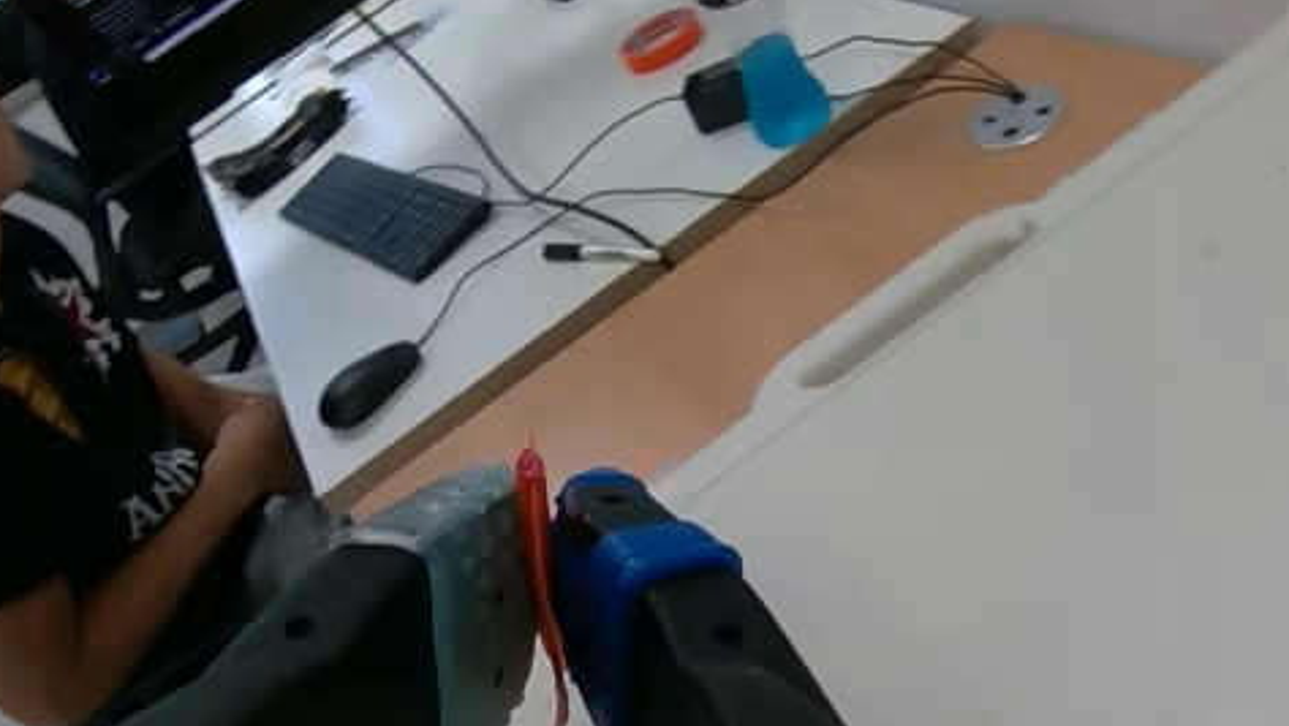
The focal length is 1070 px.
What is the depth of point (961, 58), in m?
0.873
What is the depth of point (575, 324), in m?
0.872
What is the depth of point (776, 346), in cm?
73.9
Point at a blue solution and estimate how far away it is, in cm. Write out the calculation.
Position in the image: (787, 99)
Opposite edges: (748, 48), (807, 136)
Span in the image = √((807 − 748)² + (136 − 48)²) = 106 px
Actual span ≈ 8.5 cm
Distance from the camera = focal length × actual span / span in the image = 1070 × 8.5 / 106 = 85.8 cm
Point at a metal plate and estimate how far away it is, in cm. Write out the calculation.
Position in the image: (1004, 123)
Opposite edges: (968, 134), (1063, 102)
Span in the image = √((1063 − 968)² + (134 − 102)²) = 100 px
Actual span ≈ 7.0 cm
Distance from the camera = focal length × actual span / span in the image = 1070 × 7.0 / 100 = 74.9 cm
